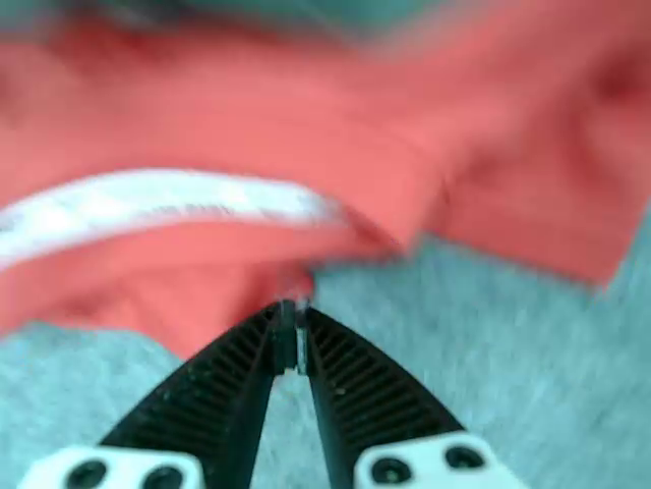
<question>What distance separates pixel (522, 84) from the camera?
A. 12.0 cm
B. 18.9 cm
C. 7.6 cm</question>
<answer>A</answer>
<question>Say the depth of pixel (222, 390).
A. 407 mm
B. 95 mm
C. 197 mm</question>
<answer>B</answer>
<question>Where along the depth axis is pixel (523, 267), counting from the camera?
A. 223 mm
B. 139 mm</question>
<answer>B</answer>
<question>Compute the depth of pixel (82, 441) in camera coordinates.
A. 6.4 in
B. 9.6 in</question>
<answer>A</answer>
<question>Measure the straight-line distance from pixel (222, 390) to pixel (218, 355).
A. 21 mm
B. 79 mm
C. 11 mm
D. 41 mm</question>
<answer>C</answer>
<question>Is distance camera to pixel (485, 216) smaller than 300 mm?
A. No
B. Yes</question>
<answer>B</answer>
